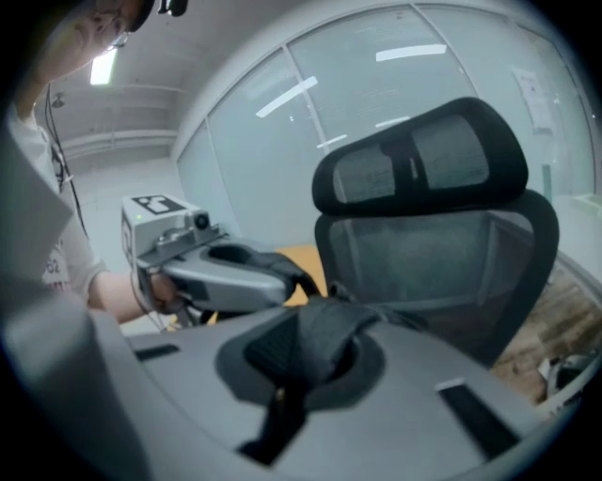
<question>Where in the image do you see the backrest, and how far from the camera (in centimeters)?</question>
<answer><434, 217>, 20 cm</answer>
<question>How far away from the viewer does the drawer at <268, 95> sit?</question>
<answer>Drawer not visible</answer>
